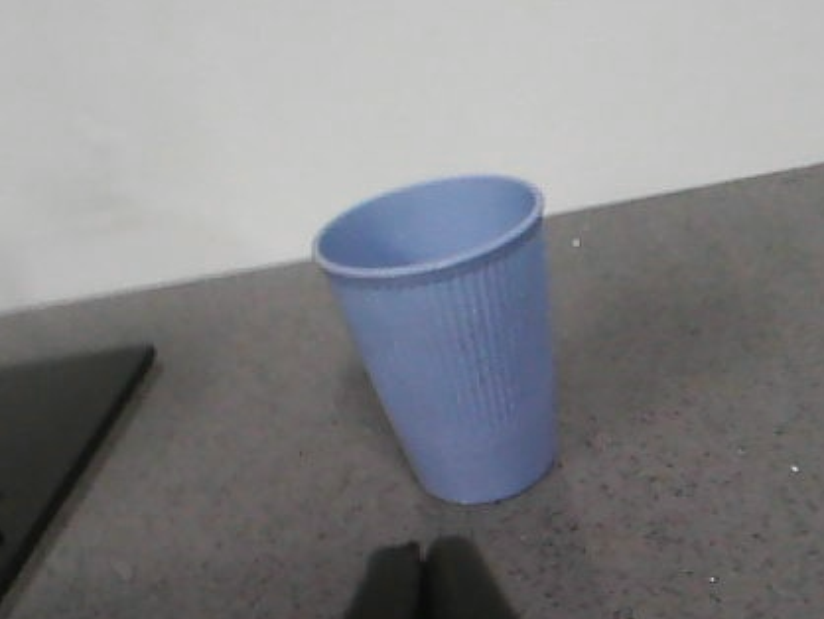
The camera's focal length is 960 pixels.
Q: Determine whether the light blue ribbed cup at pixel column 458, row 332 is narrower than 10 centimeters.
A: yes
